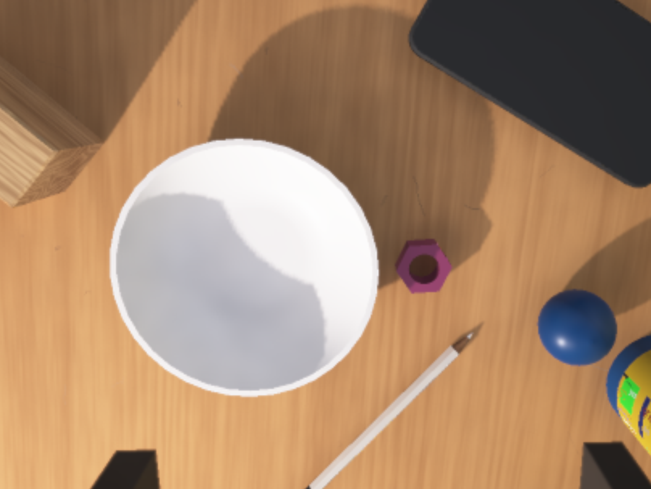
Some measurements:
Alignment to the phone seen at <561, 54>, two components please: lateral and vertical.
Answer: 0.097 metres to the right, then 0.092 metres up.
By how much, and which way, is the nut seen at <429, 280> off to the side of the gripper?
Answer: 0.033 metres to the right.
What is the current distance between the fingertips and the pencil seen at <381, 423>?
Answer: Around 0.227 metres.
How far do I need to slide sideways to line up with the ball seen at <577, 326>?
Answer: 0.104 metres to the right.
You're trying to reach the bowl seen at <244, 267>. Move left or right?
Answer: Left.
how much to nudge the hand left or right for the point at <250, 336>
Answer: 0.064 metres to the left.
